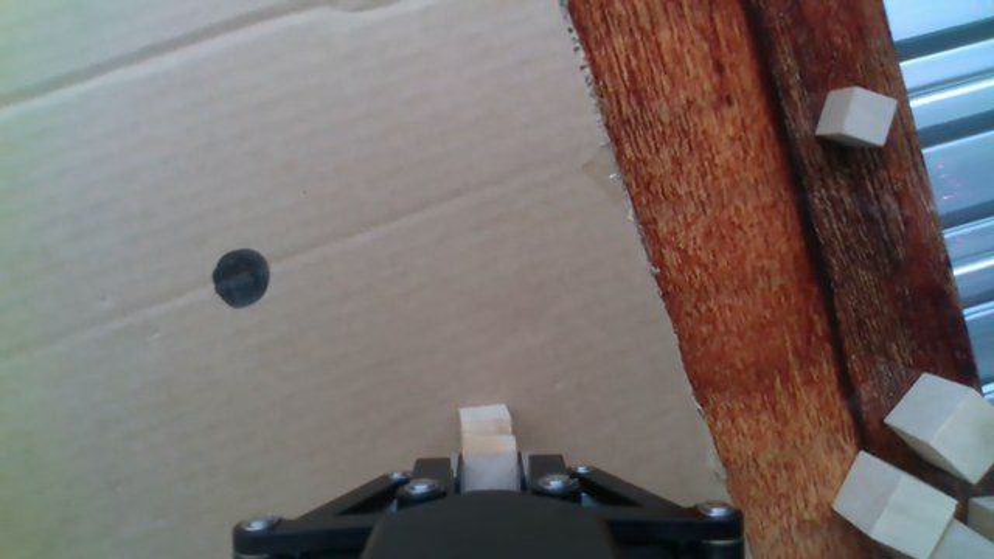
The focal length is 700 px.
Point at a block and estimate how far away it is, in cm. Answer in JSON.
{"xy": [858, 114], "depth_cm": 28.6}
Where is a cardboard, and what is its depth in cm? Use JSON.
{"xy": [361, 142], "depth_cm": 27.5}
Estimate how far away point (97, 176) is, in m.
0.27
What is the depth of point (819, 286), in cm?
31.3
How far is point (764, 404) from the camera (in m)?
0.32
